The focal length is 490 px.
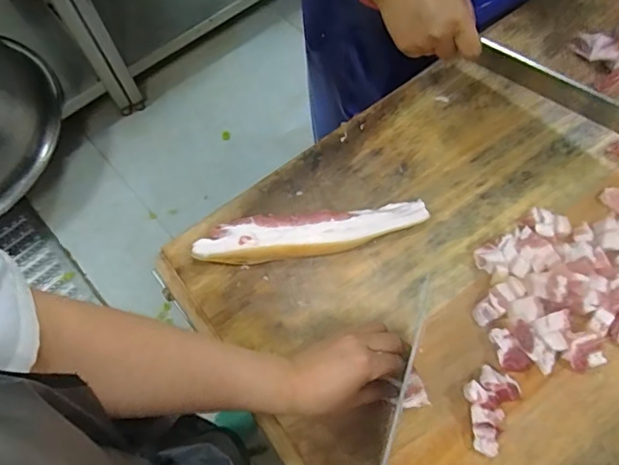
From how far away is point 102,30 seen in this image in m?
1.359

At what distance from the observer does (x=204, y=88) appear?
1.639m

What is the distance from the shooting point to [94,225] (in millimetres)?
1488

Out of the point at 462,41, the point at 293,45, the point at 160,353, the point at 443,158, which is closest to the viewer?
the point at 160,353

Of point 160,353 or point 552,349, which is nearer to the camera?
point 160,353

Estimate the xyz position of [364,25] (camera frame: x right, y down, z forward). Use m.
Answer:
(0.078, -0.291, 0.686)

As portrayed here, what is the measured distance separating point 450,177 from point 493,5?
0.824ft

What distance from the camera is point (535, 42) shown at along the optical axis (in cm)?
64.7

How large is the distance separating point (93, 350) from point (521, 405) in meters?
0.381

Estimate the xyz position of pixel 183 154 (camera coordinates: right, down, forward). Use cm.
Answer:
(-40.1, -24.9, 155.8)

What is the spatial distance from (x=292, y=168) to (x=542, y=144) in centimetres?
29.8

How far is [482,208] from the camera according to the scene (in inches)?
21.68

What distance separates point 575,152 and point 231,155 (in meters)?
1.123

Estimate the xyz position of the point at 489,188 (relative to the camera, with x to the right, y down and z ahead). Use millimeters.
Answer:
(207, -51, 560)

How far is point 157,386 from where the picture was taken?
1.187 feet

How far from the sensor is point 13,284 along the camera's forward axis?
302 mm

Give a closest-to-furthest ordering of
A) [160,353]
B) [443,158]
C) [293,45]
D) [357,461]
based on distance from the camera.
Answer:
[160,353], [357,461], [443,158], [293,45]

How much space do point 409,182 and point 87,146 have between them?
1.290 metres

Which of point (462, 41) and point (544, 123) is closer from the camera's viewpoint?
point (462, 41)

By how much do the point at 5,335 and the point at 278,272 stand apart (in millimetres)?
286

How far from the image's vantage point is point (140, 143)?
1.559 meters

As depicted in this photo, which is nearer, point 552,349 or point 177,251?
point 552,349

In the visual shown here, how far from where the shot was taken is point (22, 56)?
4.791ft
